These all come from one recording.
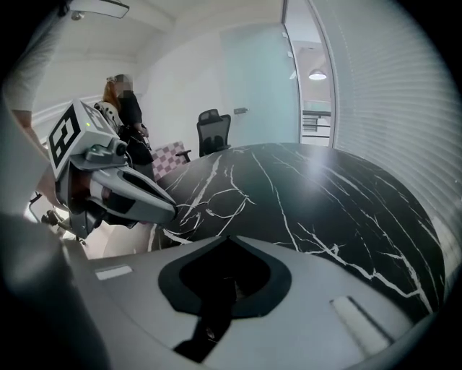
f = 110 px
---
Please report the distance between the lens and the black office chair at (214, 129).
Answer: 55.0 in
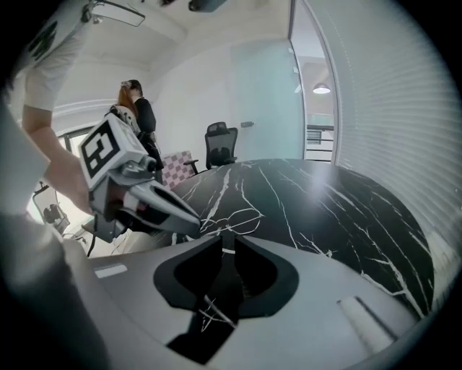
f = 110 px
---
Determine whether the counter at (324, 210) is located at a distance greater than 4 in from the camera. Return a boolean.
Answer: True
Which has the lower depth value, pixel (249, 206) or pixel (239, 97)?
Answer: Pixel (249, 206)
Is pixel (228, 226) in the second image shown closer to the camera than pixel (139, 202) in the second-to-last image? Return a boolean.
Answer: False
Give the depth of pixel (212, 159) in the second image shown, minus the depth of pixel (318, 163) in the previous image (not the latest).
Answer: 52.0 in
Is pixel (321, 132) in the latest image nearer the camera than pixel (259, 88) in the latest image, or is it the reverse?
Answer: Pixel (259, 88) in the latest image
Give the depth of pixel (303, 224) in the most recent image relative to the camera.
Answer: 6.7 in
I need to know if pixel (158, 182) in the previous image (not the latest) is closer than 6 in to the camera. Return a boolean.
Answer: False
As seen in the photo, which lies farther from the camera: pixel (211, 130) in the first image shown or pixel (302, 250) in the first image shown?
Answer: Pixel (211, 130) in the first image shown
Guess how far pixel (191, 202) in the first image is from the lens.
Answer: 8.5 in
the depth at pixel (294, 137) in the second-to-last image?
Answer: 55.3 in
